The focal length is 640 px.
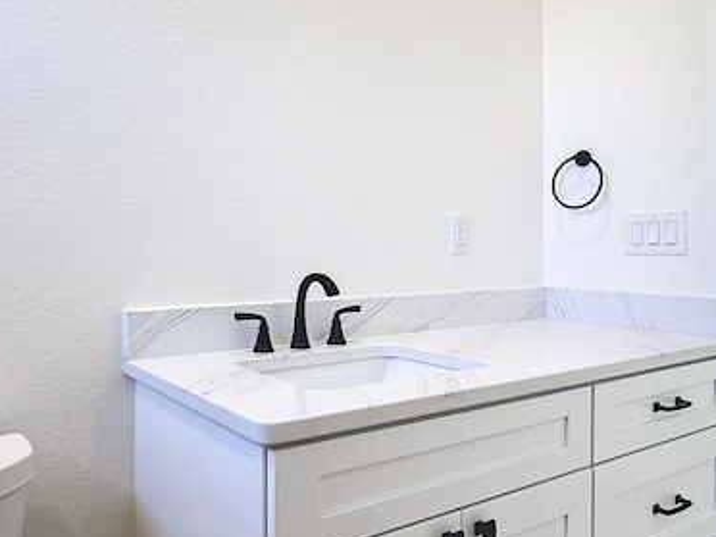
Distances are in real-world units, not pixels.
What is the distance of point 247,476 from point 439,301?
0.98 meters

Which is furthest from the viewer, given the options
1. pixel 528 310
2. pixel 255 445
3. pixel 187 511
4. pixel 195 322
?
pixel 528 310

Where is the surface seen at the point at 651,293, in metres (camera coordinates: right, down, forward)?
(0.76, 0.06, 1.80)

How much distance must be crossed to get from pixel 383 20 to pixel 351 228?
549 mm

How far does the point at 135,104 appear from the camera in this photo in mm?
1250

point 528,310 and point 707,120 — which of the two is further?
point 528,310

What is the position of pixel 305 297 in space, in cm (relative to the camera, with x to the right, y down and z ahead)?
(-12, 6, 140)

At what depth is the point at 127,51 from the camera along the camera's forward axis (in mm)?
1237

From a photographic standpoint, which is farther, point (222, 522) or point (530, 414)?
point (530, 414)

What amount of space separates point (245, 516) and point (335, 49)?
43.8 inches

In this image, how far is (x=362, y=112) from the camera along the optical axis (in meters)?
1.62

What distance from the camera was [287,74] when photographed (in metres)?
1.48

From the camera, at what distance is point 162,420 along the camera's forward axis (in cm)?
115

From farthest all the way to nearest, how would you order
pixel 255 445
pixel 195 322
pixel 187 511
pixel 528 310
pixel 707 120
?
pixel 528 310 → pixel 707 120 → pixel 195 322 → pixel 187 511 → pixel 255 445

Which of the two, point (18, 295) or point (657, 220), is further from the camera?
point (657, 220)

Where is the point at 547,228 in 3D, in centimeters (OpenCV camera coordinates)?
(57, -13, 205)

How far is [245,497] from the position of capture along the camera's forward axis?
0.89 meters

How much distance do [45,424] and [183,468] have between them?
31cm

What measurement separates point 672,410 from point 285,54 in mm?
1149

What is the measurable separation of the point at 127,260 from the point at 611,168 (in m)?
1.36

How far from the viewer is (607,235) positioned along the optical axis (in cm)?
191

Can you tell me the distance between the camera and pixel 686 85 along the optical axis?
1.73m

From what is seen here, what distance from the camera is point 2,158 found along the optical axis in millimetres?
1094
